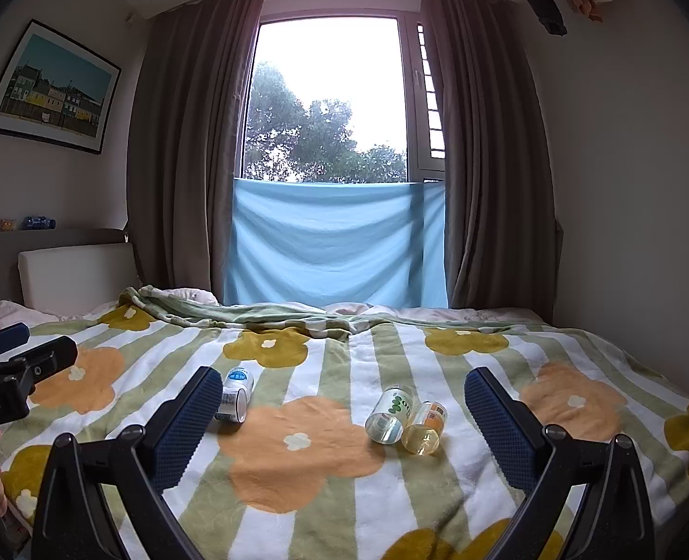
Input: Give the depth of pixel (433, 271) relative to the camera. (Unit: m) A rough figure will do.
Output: Roughly 1.31 m
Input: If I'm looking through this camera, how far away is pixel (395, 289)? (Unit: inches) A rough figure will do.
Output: Roughly 53 in
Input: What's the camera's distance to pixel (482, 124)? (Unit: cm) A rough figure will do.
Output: Roughly 100 cm
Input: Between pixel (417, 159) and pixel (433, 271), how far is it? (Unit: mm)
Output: Roughly 540 mm
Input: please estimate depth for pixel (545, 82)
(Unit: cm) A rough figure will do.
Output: Roughly 80 cm
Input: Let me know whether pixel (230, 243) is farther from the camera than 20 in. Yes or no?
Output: Yes
